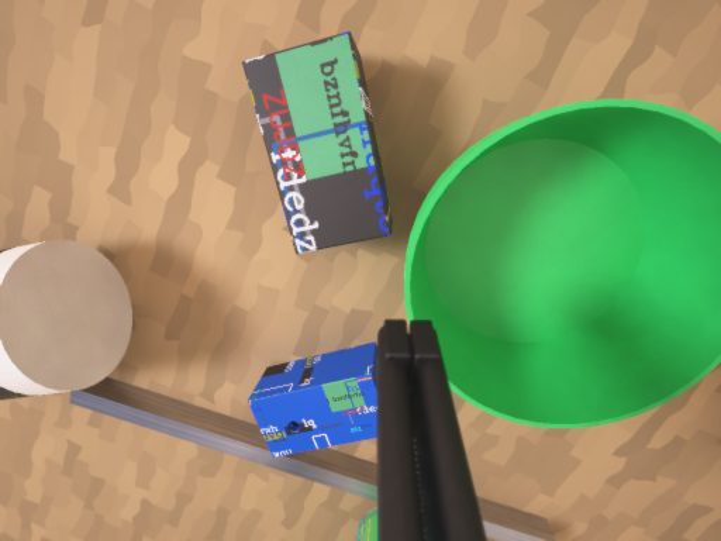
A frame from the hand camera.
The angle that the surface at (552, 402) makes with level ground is 86 deg.
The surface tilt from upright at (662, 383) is 1 deg.
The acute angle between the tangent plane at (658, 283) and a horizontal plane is 73 deg.
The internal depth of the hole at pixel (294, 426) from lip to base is 0.004 m.
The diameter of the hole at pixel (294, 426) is 0.006 m.
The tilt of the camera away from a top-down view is 19 deg.
